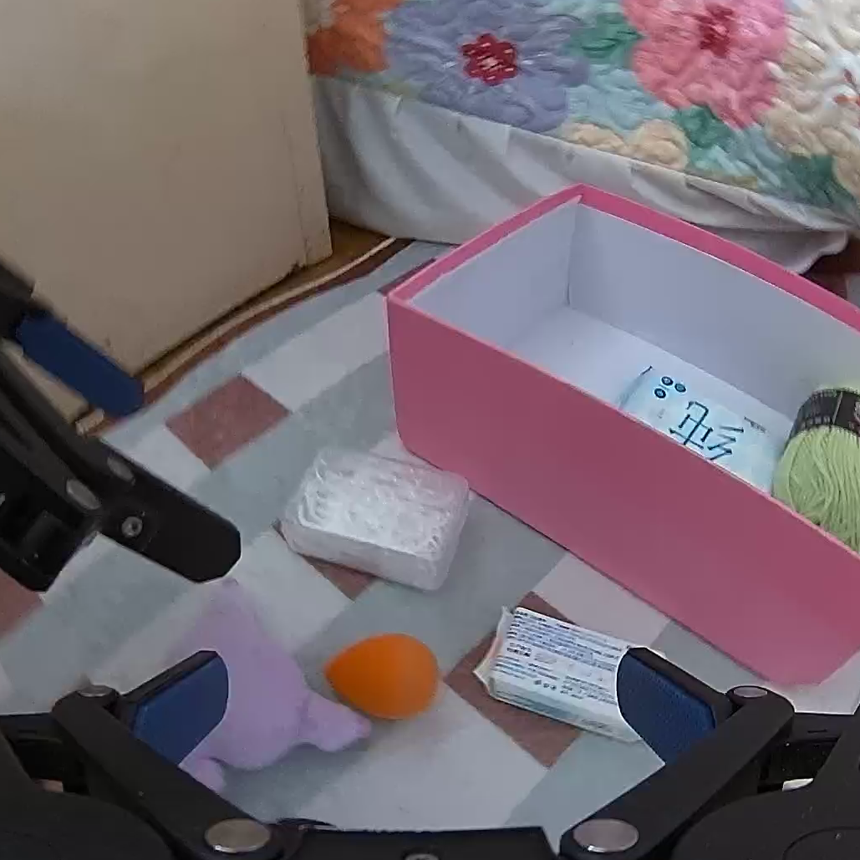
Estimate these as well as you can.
Question: If y counts upward from the bottom of the image, does min(y of the orange ball near [388, 676], y of the yarn ball near [833, 480]) equal the y of the orange ball near [388, 676]?
Answer: yes

Question: If this photo were flipped upside down, would the yarn ball near [833, 480] appear above the orange ball near [388, 676]?
Answer: no

Question: From the viewpoint of someone standing in front of the camera but facing toward the lens, on which side, left or right, does the yarn ball near [833, 480] sit relative to the orange ball near [388, 676]?
Answer: left

Question: If a zoomed-in crop is centered on the yarn ball near [833, 480] and I want it on the orange ball near [388, 676] instead, which way do I slide the crop, left or right?
Answer: left

